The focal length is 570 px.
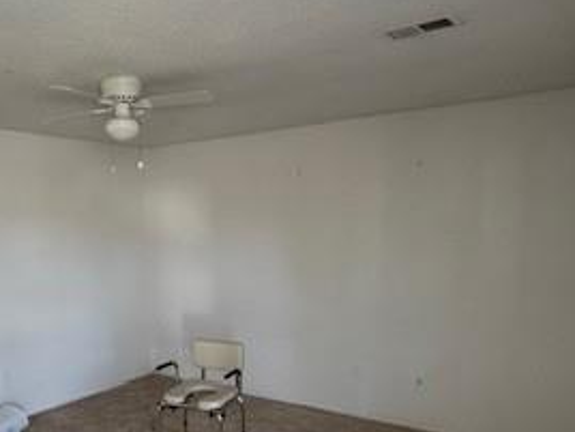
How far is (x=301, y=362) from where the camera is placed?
186 inches

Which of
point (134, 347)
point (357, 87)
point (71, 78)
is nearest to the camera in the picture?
point (71, 78)

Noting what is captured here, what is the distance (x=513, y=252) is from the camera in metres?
4.05

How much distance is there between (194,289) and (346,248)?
5.01ft

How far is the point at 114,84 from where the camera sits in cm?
275

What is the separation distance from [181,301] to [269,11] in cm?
358

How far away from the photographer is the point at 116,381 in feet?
16.5

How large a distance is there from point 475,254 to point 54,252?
3173 mm

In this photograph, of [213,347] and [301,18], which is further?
[213,347]

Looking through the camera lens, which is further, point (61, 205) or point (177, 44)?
point (61, 205)

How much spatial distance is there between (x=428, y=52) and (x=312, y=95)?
90cm

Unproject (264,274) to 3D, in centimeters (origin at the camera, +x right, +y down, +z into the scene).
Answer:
(-23, 51, 488)

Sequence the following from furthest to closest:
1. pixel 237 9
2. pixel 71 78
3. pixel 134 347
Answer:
1. pixel 134 347
2. pixel 71 78
3. pixel 237 9

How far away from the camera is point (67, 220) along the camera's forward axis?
4616 millimetres

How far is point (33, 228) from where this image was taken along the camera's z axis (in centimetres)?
430

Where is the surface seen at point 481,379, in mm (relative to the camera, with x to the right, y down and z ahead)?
(1271, 1141, 4107)

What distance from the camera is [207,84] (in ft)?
10.6

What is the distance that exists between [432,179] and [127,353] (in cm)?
304

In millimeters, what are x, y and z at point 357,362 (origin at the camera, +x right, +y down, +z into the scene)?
(505, 1158, 4511)

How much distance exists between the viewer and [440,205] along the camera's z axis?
4.28 m

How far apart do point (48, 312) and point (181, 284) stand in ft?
4.38

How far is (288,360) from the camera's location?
478cm
